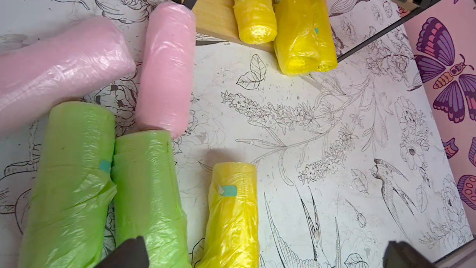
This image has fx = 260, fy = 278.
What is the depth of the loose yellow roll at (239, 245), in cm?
25.1
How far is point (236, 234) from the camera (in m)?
0.255
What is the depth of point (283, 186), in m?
0.357
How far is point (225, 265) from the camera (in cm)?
24.3
